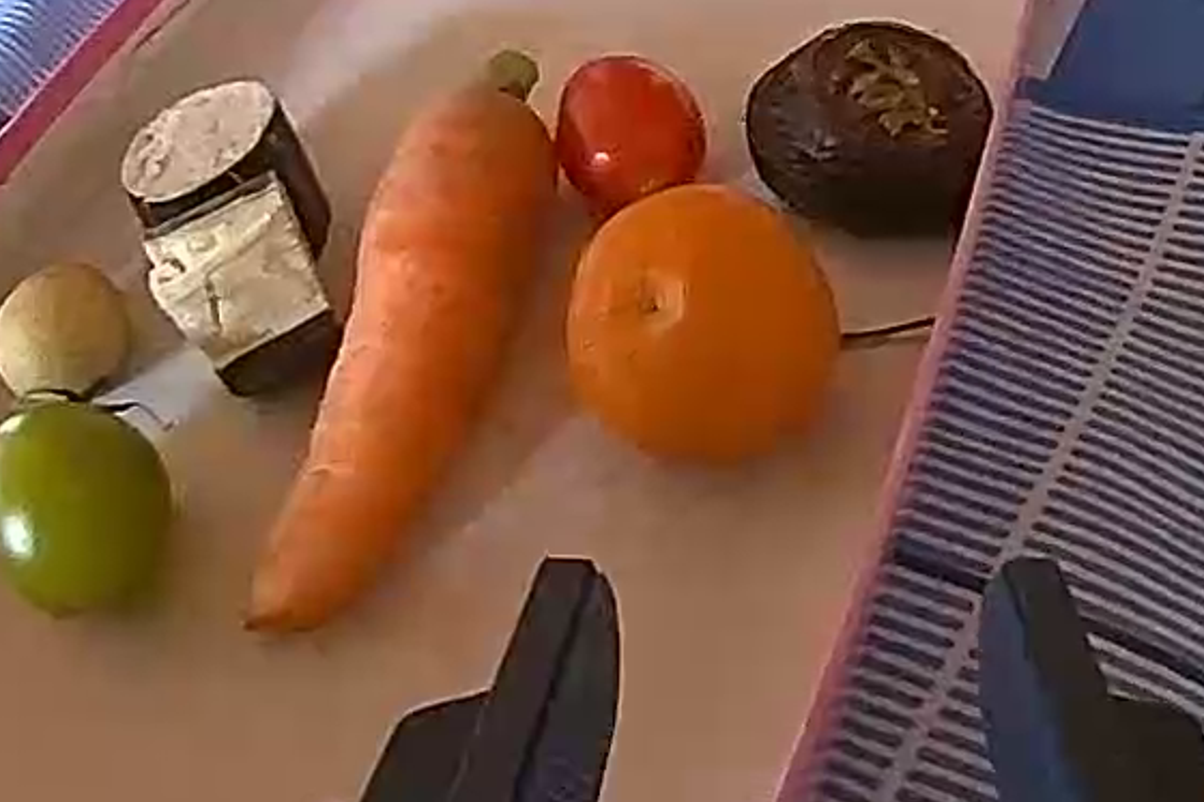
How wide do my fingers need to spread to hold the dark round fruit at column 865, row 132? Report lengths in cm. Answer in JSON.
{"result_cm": 4}
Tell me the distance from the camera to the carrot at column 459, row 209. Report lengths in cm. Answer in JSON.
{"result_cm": 21}
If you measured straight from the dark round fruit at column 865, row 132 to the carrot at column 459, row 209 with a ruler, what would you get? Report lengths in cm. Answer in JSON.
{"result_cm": 7}
